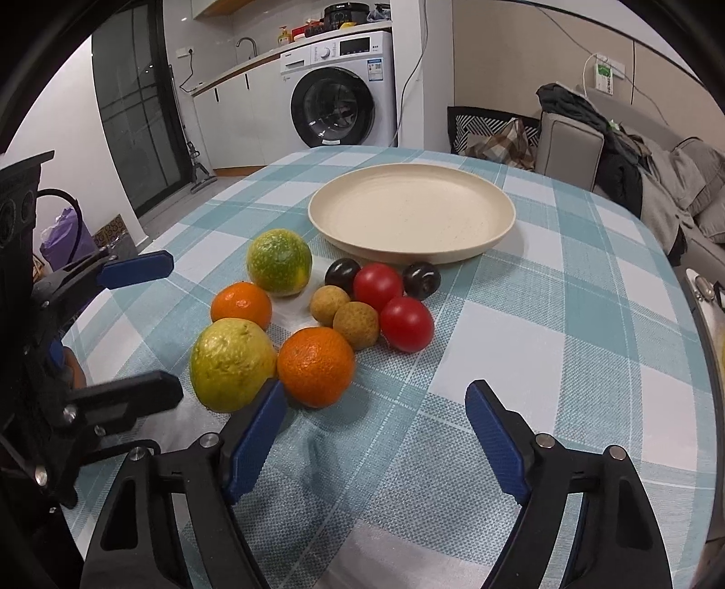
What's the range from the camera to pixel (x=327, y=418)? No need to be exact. 14 centimetres
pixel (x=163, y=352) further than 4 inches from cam Yes
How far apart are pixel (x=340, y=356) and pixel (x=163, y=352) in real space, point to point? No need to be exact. 16 centimetres
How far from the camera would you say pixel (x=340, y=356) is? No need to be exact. 13 centimetres
